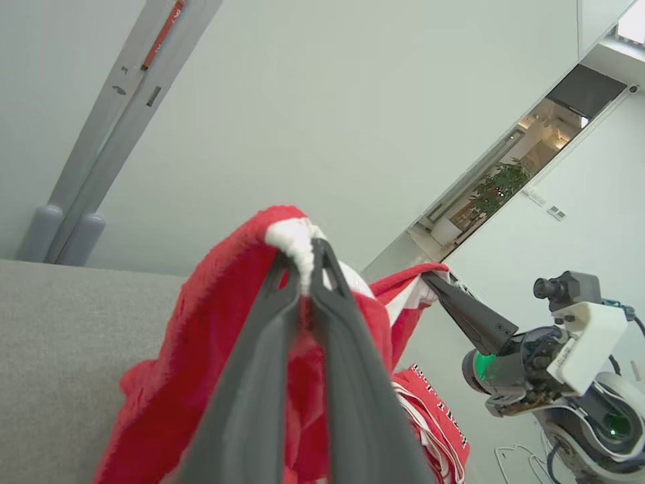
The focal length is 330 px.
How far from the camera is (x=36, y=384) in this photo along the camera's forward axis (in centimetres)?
22.0

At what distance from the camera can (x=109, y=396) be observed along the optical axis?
25.0cm

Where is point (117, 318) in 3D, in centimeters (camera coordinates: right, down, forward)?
(-20.2, 7.7, 31.1)

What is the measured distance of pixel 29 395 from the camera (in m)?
0.212

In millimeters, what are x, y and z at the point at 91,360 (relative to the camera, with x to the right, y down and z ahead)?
(-194, 100, 261)

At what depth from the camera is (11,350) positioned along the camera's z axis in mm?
225

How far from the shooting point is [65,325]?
0.887 ft

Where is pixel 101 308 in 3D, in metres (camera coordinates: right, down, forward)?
(-0.217, 0.066, 0.307)

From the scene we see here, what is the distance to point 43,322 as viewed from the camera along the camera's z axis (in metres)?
0.258

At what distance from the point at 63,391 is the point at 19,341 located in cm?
5.5

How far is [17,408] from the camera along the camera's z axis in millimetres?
201

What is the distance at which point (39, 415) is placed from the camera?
208 mm

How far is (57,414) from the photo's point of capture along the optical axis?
0.708 feet
